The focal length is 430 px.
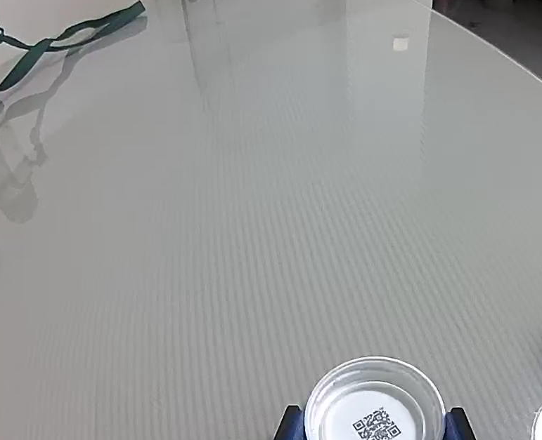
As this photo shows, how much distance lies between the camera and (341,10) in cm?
48.5

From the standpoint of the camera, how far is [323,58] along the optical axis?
0.351 m

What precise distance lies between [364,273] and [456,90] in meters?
0.192

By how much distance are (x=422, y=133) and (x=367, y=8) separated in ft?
1.107

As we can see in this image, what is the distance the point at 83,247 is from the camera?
0.211 m

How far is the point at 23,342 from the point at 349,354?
148mm

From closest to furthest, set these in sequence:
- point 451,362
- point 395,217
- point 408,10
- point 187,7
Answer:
point 451,362 → point 395,217 → point 408,10 → point 187,7

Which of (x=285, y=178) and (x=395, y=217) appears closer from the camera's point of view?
(x=395, y=217)

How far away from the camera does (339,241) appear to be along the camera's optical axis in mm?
181

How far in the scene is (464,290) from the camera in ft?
0.494

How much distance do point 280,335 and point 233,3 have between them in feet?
1.923

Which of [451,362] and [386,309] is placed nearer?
[451,362]

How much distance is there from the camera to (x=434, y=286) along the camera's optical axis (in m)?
0.154

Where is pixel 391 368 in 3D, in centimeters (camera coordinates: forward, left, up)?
(11.9, -3.6, -4.4)

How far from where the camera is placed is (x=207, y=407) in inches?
5.25

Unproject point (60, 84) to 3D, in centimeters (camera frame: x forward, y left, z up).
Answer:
(45.8, 25.8, 17.1)

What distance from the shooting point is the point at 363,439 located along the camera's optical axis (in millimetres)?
106
